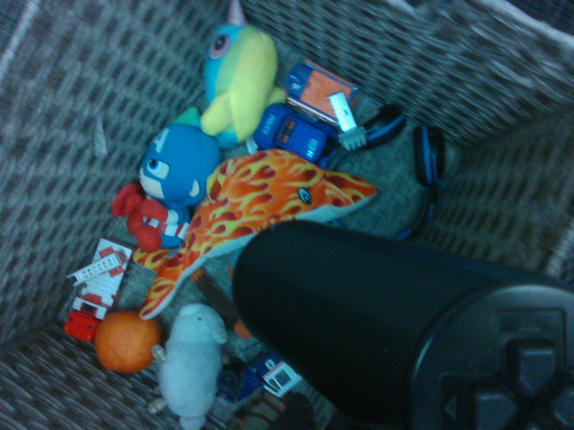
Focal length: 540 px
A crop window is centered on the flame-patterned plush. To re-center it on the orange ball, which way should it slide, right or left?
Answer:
left
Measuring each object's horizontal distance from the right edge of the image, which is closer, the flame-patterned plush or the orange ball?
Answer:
the flame-patterned plush
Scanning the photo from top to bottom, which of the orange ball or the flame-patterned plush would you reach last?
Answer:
the orange ball
